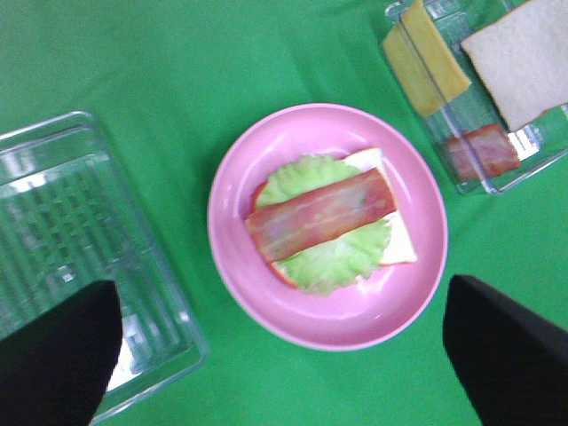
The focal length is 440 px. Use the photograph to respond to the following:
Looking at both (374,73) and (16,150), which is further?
(374,73)

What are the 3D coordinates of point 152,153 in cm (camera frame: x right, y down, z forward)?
(-10.8, -3.4, 36.3)

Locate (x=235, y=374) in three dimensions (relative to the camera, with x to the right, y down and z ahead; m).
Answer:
(-0.037, 0.145, 0.353)

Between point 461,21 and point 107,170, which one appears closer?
point 107,170

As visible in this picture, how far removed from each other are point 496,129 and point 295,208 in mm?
173

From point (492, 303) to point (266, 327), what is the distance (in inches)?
10.02

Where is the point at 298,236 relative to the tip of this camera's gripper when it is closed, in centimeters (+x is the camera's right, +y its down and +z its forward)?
(1.3, 0.3, 23.5)

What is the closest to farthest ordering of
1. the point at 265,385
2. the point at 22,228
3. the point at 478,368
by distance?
the point at 478,368, the point at 22,228, the point at 265,385

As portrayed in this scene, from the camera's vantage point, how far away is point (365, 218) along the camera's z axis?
14.53 inches

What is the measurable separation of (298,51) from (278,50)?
0.020 metres

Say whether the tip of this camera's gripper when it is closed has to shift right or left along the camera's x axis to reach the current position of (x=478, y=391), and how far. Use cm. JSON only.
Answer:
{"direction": "right", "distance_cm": 4.7}

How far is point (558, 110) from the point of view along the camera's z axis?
1.621 feet

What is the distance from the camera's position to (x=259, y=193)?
360 mm

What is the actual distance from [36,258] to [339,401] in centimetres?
26.6

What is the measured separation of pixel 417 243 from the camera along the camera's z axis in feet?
1.307

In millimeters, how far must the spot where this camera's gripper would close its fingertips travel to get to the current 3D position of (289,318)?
245

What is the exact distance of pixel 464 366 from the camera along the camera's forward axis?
0.364ft

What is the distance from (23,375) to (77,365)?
0.021 metres

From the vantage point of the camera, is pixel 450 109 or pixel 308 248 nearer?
pixel 308 248

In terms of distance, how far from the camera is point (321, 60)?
0.421 metres

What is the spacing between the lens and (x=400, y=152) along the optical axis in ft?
1.302

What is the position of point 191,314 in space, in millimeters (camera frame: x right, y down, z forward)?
(-73, 97, 351)

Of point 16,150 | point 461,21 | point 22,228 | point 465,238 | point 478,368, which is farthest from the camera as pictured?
point 461,21

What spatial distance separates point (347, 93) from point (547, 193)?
243 mm

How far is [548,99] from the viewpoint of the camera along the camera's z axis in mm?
425

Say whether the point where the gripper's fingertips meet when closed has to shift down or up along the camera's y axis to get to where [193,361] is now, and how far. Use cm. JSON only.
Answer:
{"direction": "down", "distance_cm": 10.1}

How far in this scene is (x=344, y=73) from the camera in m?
0.426
